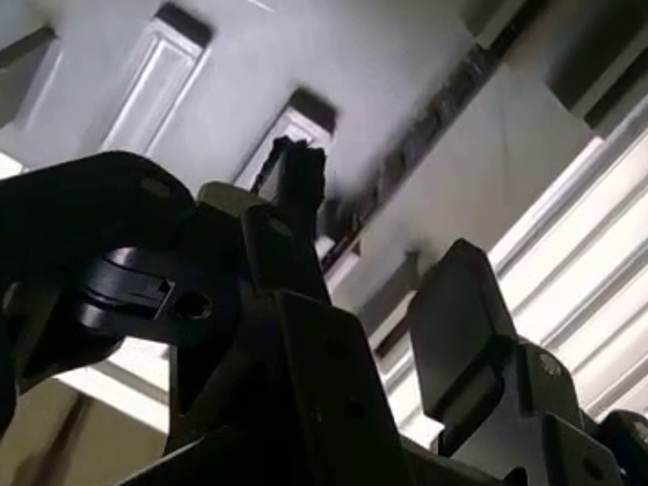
The scene depth at the surface at (451, 63) is two hundred twenty-five millimetres.
Given the surface at (225, 154) and the surface at (488, 408), the farther one from the lens is the surface at (225, 154).
The distance from the camera to the surface at (605, 154) is two hundred forty-six millimetres.
The straight-line distance between the surface at (386, 11) and the surface at (225, 154) is sixty-nine millimetres.
The straight-line distance between the surface at (451, 63) and the surface at (488, 408) is one hundred thirty-nine millimetres.
Measured in 3D, the distance from the surface at (605, 154) to the surface at (362, 4) is ninety-nine millimetres.
